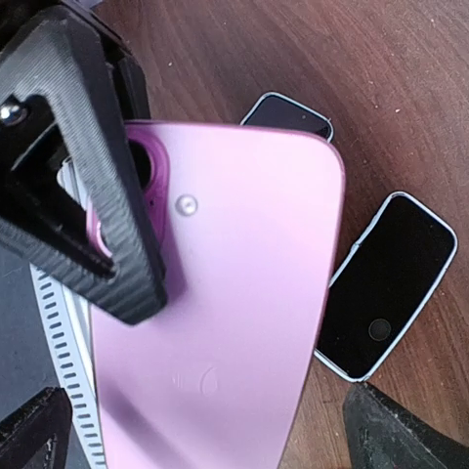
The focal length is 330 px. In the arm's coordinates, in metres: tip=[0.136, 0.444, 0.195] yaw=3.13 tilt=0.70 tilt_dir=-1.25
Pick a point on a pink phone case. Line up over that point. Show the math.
Pink phone case: pixel (199, 383)
Going straight down, the gripper lands at: (208, 409)
Gap right in the picture ~ -0.001 m
Gap up in the picture ~ 0.010 m
Picture right, in the arm's axes = (cos(yaw), sin(yaw)) = (cos(3.13), sin(3.13)) = (-1.000, 0.012)
Picture up, in the arm's axes = (-sin(yaw), cos(yaw)) = (-0.012, -1.000)
Move = gap right * picture right + gap up * picture up = -0.001 * (-1.000, 0.012) + 0.010 * (-0.012, -1.000) = (0.001, -0.010) m
New position = tip + move = (0.136, 0.444) + (0.001, -0.010) = (0.137, 0.434) m
Distance to move = sqrt(0.001**2 + (-0.010)**2) = 0.010 m
Already lined up (within 0.02 m)? 0.010 < 0.02, so yes
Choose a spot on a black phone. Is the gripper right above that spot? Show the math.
Black phone: pixel (395, 266)
Going straight down, the gripper lands at: (208, 409)
Gap right in the picture ~ 0.109 m
Gap up in the picture ~ 0.058 m
Picture right, in the arm's axes = (cos(yaw), sin(yaw)) = (cos(3.13), sin(3.13)) = (-1.000, 0.012)
Picture up, in the arm's axes = (-sin(yaw), cos(yaw)) = (-0.012, -1.000)
Move = gap right * picture right + gap up * picture up = 0.109 * (-1.000, 0.012) + 0.058 * (-0.012, -1.000) = (-0.110, -0.057) m
New position = tip + move = (0.136, 0.444) + (-0.110, -0.057) = (0.026, 0.387) m
Distance to move = sqrt((-0.110)**2 + (-0.057)**2) = 0.124 m
Lined up (within 0.02 m)? 0.124 >= 0.02, so no
